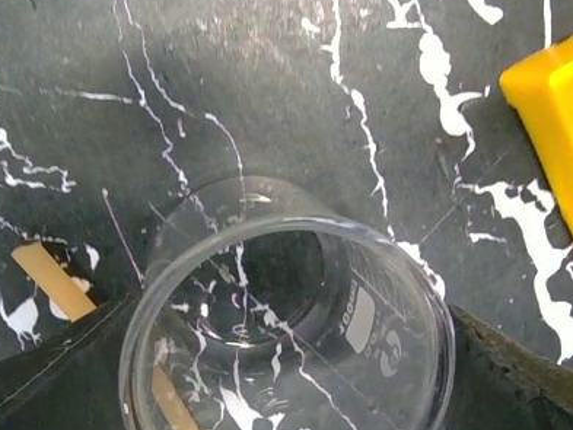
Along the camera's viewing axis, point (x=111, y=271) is 17 centimetres out.
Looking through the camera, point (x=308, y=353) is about 18 centimetres away.
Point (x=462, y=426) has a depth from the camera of 12 centimetres.
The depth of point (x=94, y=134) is 16 centimetres.
